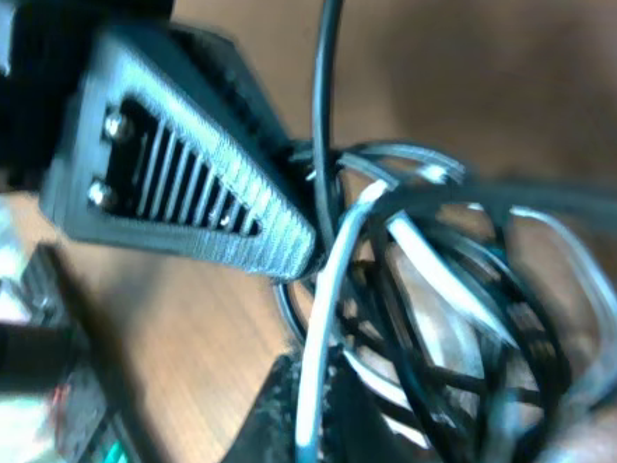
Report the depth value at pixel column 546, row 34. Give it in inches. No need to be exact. 9 in.
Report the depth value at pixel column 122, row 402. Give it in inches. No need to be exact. 14 in.
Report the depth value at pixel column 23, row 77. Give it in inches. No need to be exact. 4 in.
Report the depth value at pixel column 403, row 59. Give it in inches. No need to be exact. 12 in.
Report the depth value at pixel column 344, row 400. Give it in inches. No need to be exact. 3 in.
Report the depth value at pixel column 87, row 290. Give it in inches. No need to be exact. 19 in.
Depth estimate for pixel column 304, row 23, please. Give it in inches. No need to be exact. 15 in.
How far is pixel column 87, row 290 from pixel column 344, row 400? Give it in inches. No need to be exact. 19 in.
